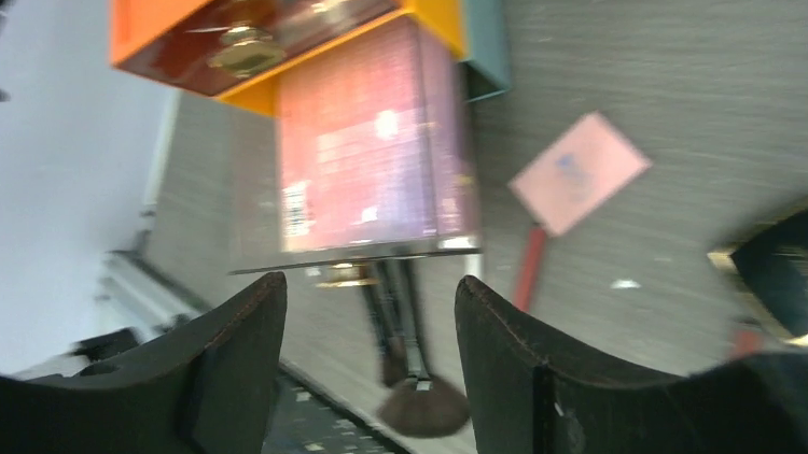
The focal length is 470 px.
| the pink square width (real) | 5.2 cm. |
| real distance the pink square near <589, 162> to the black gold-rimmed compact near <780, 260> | 11.4 cm. |
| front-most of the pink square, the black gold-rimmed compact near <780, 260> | The black gold-rimmed compact. |
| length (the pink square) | 7.6 cm. |
